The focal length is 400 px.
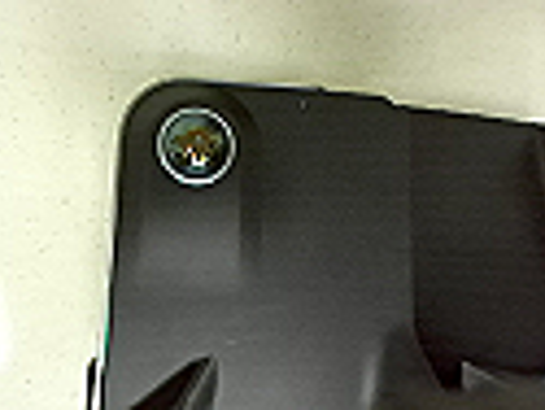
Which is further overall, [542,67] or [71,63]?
[542,67]

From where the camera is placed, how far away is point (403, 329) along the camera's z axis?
0.313m

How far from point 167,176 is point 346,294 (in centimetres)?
16.1

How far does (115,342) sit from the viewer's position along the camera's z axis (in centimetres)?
27.2

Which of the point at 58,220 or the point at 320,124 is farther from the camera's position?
the point at 58,220

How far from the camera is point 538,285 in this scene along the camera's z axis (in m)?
0.389

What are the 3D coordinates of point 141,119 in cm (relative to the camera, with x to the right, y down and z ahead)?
(-9.1, -6.0, 27.6)

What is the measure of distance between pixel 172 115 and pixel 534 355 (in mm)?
391

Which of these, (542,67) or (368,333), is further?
(542,67)

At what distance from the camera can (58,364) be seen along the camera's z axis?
20.80 inches

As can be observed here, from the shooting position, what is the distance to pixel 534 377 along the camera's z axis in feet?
1.189

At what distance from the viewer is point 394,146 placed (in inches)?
12.74

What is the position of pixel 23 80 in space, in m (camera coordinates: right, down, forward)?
(-0.327, -0.164, 0.519)

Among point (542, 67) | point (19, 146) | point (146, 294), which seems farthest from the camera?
point (542, 67)

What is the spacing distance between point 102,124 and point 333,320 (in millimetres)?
416

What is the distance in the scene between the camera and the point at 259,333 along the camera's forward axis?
0.292 meters

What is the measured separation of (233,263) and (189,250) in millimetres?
33

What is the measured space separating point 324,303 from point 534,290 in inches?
9.09

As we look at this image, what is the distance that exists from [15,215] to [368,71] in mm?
551

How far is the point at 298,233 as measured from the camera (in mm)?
302

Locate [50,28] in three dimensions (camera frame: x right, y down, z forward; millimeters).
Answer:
(-296, -236, 525)

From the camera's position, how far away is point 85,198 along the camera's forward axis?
53.4cm

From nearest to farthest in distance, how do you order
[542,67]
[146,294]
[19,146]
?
1. [146,294]
2. [19,146]
3. [542,67]
